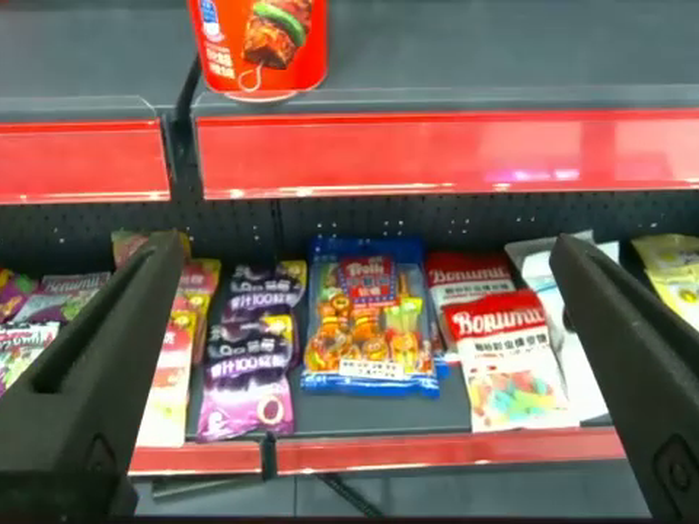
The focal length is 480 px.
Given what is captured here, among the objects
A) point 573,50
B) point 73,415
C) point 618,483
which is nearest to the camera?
point 73,415

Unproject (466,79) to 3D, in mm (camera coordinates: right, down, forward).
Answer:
(59, -93, 246)

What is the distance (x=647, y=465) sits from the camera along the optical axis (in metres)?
0.089

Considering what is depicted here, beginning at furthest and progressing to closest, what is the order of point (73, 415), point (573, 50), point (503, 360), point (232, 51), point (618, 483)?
point (618, 483) → point (503, 360) → point (573, 50) → point (232, 51) → point (73, 415)

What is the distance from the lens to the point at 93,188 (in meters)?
0.239

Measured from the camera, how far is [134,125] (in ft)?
0.754

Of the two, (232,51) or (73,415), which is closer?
(73,415)

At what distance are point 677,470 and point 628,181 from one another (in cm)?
20.3

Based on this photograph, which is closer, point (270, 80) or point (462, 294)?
point (270, 80)

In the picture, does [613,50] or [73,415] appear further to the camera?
[613,50]

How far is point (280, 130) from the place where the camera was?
0.230 meters

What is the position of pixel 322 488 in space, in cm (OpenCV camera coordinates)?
(-5.0, 41.0, 85.2)

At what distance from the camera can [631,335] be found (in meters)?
0.094

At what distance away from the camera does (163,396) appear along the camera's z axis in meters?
0.541

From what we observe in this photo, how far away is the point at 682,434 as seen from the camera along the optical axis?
79mm

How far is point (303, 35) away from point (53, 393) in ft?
0.631

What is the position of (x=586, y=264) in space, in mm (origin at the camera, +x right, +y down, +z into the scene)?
(56, 1, 115)

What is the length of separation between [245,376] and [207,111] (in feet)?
1.294

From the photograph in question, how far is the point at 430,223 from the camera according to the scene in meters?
0.692

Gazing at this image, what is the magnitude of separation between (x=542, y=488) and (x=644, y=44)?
0.827m

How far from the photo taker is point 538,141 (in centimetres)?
23.8

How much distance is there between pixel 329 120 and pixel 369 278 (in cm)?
41.8

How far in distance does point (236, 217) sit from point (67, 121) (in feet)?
1.434
